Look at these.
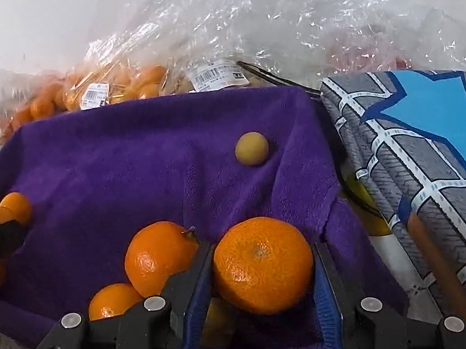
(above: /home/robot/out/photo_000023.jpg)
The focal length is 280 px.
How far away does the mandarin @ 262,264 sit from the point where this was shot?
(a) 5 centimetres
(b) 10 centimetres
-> b
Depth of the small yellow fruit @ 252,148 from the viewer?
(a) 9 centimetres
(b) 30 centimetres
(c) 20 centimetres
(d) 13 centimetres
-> c
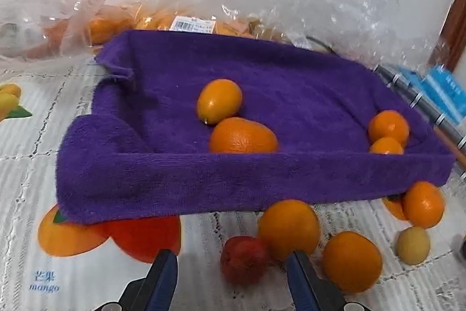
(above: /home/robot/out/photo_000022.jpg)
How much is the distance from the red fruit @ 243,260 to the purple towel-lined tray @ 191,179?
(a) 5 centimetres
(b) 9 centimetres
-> a
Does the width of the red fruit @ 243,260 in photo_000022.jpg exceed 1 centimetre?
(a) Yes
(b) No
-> a
